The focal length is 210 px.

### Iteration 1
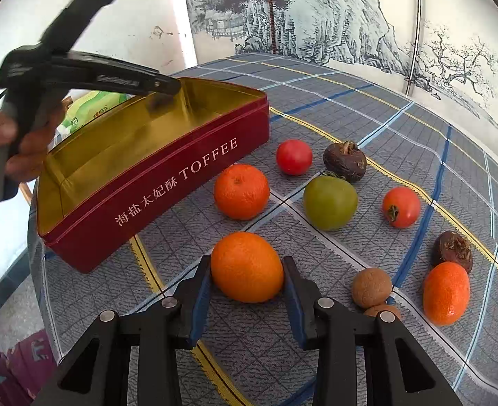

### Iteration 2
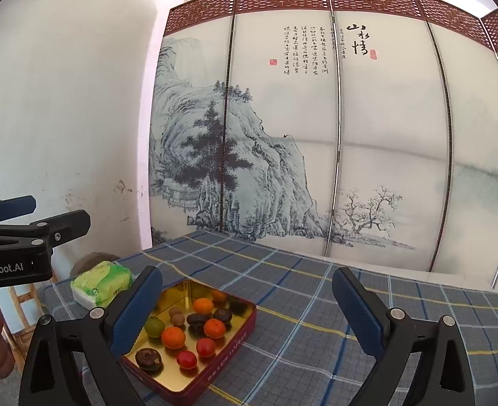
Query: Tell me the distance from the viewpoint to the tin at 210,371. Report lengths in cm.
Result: 21.9 centimeters
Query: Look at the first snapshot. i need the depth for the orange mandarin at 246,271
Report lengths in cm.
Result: 9.8 centimeters
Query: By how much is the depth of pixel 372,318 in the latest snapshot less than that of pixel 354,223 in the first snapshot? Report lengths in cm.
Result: 8.2 centimeters
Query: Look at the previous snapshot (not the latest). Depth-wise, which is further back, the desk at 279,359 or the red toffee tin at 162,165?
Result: the red toffee tin
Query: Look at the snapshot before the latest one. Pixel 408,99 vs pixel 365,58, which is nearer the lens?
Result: pixel 408,99
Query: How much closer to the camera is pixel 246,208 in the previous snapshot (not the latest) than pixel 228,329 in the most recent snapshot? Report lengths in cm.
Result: 21.3 centimeters
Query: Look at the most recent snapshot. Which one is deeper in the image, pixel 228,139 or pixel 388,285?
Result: pixel 228,139
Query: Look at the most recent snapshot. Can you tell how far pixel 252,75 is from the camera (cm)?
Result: 83.7 centimeters
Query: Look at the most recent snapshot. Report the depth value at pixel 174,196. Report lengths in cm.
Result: 108.3 centimeters
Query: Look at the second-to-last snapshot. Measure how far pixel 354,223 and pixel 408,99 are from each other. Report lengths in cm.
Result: 43.3 centimeters
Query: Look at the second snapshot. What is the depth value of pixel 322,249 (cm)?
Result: 85.8 centimeters
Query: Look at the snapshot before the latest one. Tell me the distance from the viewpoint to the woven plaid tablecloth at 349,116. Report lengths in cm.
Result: 26.1 centimeters
